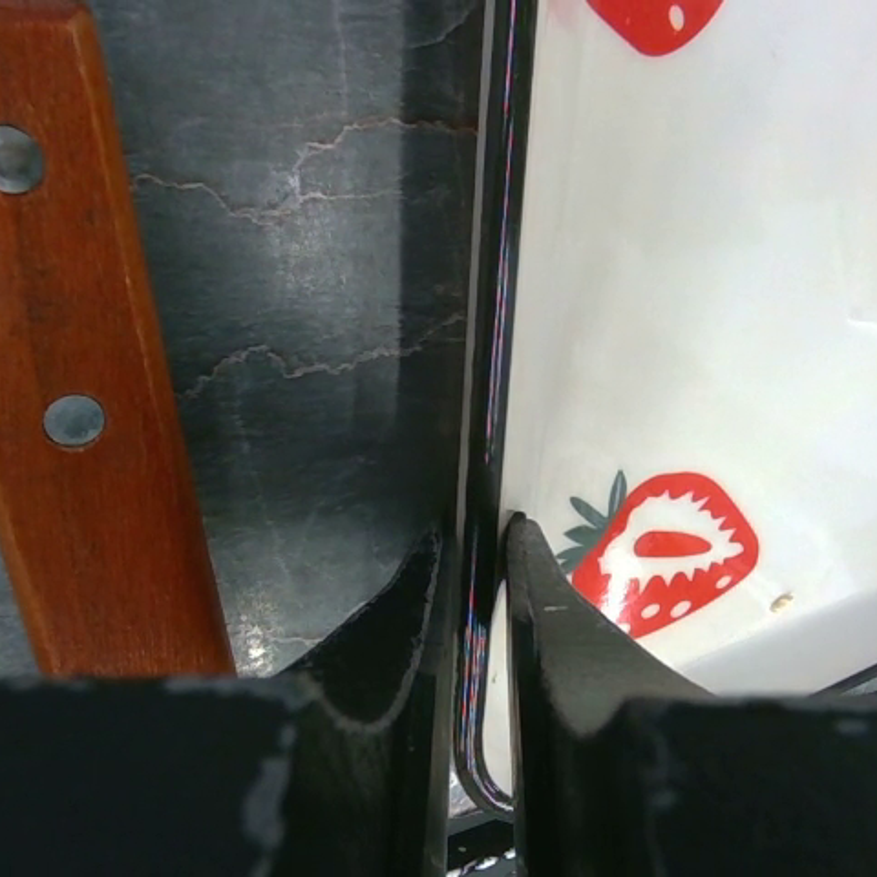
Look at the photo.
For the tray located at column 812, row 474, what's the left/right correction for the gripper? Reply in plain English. Probably 83 mm right.
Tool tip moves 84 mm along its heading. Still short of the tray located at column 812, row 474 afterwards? no
